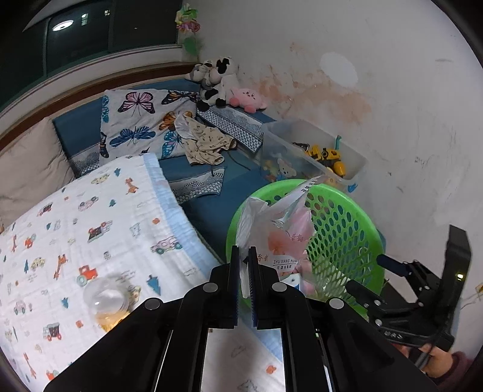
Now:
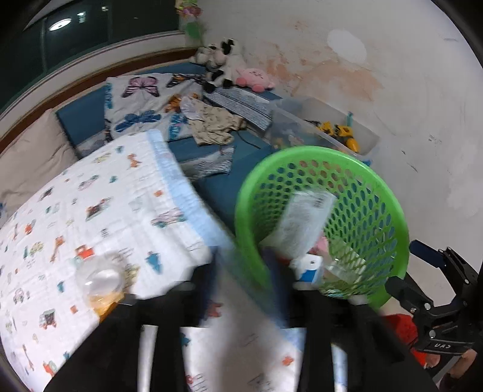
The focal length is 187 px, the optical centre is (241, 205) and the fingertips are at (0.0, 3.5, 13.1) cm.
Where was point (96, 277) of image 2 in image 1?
[101, 296]
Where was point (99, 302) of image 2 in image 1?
[106, 320]
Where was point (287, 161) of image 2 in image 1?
[274, 194]
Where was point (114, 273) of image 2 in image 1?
[119, 293]
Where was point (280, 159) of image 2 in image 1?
[269, 192]
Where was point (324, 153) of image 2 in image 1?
[309, 185]
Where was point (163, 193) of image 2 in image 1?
[161, 220]
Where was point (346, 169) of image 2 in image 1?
[328, 200]
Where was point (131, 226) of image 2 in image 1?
[132, 250]
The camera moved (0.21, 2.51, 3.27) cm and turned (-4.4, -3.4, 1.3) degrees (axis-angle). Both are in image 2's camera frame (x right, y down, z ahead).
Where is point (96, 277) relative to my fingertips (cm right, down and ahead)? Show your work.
Match in image 1: (101, 296)
Lens distortion: too large to triangulate
Depth ≈ 17.4 cm
Right of the camera ≈ -18.8 cm
Down from the camera ≈ 9.3 cm
From the fingertips = (right, down, depth) - fingertips = (-18.8, 9.3, 17.4) - (0.0, 3.5, 13.1) = (-18.8, 5.8, 4.3) cm
Would closing now pinch that exact spot? no
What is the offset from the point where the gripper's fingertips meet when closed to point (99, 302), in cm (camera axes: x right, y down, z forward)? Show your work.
Match in image 1: (106, 320)
Lens distortion: noticeable, but triangulation still works here
With the camera's turn undone = (106, 320) rotated by (4.4, 3.4, -1.3) degrees = (130, 300)
Parallax in x = 130 - 99 = 31 px
Pixels from centre = 130 - 241 = -111 px
Depth = (focal length * move right - pixels from centre * move ahead) / parallax = (187 * 0.21 - (-111) * 3.27) / 31 = (39.27 - (-362.97)) / 31 = 402.24 / 31 = 13.0 cm
Right of the camera ≈ -14.5 cm
Down from the camera ≈ 10.0 cm
From the fingertips = (right, down, depth) - fingertips = (-14.5, 10.0, 13.0) - (0.0, 3.5, 13.1) = (-14.5, 6.5, -0.1) cm
Would closing now pinch that exact spot? no
